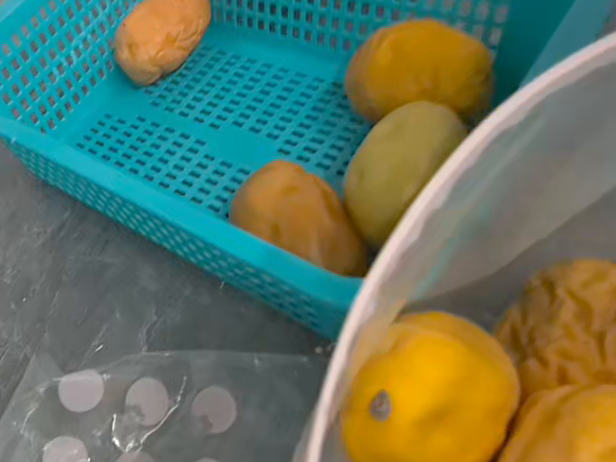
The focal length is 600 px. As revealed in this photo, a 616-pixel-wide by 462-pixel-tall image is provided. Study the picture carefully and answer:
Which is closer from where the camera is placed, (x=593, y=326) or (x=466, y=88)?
(x=593, y=326)

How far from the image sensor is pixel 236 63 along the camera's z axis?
1.648ft

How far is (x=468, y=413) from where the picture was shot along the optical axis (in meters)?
0.222

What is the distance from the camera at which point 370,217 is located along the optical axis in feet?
1.137

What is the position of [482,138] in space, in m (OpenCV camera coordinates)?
(0.037, -0.020, 0.162)

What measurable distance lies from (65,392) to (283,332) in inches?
5.25

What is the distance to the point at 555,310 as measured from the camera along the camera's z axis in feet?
0.814

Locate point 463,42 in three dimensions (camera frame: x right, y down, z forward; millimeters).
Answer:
(82, -102, 398)

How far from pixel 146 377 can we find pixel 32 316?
0.312 ft

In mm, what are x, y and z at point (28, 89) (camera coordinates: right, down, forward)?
(-214, -104, 431)

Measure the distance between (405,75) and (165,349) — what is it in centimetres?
21.2

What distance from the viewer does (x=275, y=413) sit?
1.088 ft

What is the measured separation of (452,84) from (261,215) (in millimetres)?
136

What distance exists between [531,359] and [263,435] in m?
0.137

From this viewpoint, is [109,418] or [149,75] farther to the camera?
[149,75]

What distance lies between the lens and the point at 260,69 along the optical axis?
496 mm

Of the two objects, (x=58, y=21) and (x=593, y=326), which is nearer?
(x=593, y=326)

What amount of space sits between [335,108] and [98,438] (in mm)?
272

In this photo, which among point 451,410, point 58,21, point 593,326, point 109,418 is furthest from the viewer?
point 58,21

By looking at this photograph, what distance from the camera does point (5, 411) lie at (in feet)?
1.086

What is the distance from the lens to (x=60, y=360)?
0.351 meters

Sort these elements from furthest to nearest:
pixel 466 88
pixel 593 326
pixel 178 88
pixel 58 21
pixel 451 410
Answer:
pixel 178 88, pixel 58 21, pixel 466 88, pixel 593 326, pixel 451 410

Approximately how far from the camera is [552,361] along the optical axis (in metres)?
0.244
